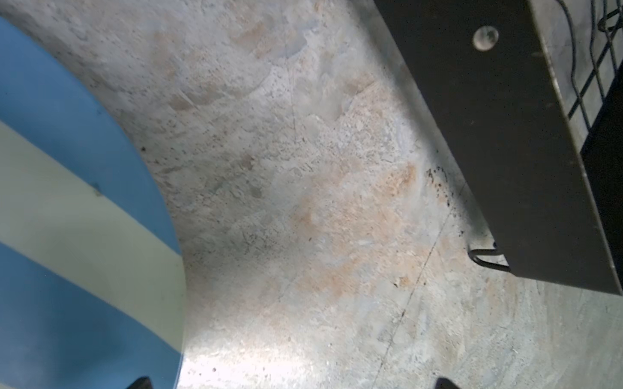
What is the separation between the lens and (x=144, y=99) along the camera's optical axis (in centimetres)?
11.1

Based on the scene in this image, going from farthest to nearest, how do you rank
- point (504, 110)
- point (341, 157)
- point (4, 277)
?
1. point (341, 157)
2. point (504, 110)
3. point (4, 277)

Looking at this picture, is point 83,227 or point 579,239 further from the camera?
point 579,239

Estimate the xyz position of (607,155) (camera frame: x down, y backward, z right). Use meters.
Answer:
(-0.025, -0.230, 0.216)

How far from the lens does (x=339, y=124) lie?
15.8cm

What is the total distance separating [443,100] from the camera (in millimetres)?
147

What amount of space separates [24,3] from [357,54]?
0.451 ft

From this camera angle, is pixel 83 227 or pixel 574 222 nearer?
pixel 83 227

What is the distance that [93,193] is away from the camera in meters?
0.096

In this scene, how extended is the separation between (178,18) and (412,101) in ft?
0.435

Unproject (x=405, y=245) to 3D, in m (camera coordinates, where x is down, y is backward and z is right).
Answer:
(0.031, -0.182, 0.058)

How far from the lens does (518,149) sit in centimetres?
13.9

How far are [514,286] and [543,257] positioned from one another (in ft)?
0.331

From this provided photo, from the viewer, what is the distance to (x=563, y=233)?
152 mm

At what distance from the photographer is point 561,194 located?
14.0 cm

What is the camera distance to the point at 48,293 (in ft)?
0.286

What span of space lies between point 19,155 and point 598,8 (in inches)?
15.40

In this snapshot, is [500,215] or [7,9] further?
[500,215]

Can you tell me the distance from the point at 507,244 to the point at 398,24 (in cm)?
13.5

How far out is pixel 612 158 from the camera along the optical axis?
0.227 metres

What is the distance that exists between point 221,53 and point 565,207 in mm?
168

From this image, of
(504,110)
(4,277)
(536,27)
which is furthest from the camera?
(504,110)

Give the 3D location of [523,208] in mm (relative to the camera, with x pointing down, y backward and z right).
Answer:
(8, -157, 109)
